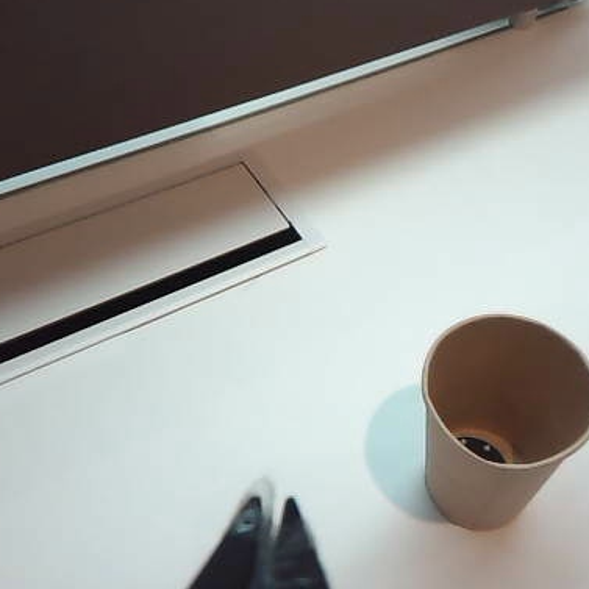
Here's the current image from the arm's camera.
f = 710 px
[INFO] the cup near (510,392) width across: 9.4 centimeters
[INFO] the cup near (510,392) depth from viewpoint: 35.0 centimeters
